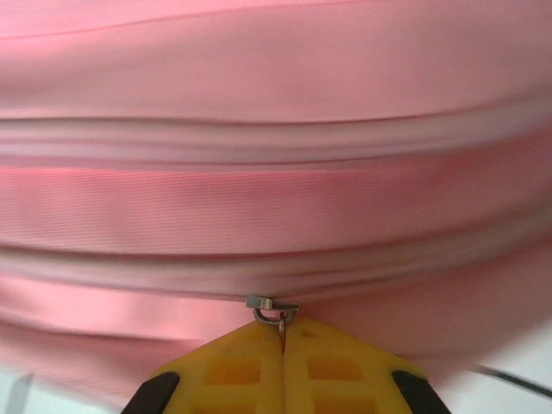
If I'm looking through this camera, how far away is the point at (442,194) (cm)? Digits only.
8.9

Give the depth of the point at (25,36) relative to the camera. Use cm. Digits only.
11.0

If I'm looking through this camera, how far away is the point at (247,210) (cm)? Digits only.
10.0

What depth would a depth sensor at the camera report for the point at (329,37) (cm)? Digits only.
9.3

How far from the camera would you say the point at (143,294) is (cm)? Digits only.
10.9

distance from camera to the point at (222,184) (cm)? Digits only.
10.2

